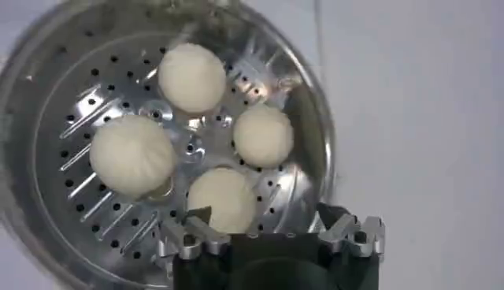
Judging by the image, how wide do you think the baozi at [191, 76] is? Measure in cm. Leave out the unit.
7.2
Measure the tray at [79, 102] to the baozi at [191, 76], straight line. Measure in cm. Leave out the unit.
11.6
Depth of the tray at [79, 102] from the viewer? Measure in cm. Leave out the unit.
25.4
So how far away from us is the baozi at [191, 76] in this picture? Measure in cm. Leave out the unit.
25.7
